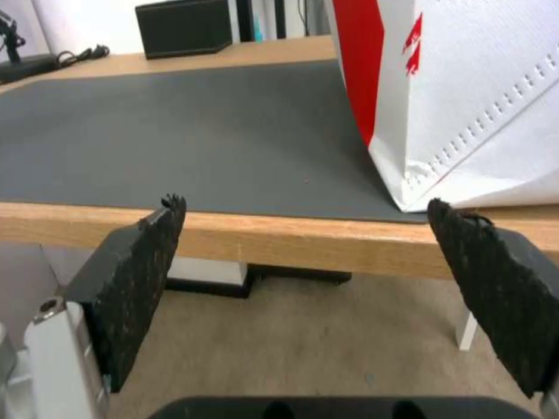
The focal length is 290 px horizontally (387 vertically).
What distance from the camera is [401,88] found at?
0.620 feet

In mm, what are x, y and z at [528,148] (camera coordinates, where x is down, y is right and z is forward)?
(-30, 162, 185)

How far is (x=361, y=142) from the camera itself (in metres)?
0.302

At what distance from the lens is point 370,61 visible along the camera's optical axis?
0.203m

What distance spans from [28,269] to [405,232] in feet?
4.466

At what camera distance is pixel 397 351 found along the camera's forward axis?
3.331ft

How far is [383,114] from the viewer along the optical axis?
20.8 centimetres

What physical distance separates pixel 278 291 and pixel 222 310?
0.244 metres

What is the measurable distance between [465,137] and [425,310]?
1.087m

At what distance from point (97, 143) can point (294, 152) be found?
258 mm

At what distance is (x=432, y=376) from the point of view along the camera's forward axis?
3.093 feet

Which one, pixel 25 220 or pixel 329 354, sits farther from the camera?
pixel 329 354

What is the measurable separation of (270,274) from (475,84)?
1197mm

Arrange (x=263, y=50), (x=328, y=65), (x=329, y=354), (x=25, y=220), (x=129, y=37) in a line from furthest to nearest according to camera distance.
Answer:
(x=329, y=354)
(x=129, y=37)
(x=263, y=50)
(x=328, y=65)
(x=25, y=220)

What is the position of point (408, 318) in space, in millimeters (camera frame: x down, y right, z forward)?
(313, 493, 1102)

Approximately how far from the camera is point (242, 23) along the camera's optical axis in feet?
3.074

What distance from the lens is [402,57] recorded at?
18.3cm

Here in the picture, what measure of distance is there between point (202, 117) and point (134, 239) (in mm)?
328

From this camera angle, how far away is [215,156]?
1.029 feet

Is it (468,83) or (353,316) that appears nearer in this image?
(468,83)

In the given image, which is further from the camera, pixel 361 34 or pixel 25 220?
pixel 25 220

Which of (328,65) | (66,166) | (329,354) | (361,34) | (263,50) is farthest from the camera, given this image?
(329,354)

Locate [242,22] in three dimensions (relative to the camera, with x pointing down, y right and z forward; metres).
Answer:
(-0.454, -0.119, 0.937)
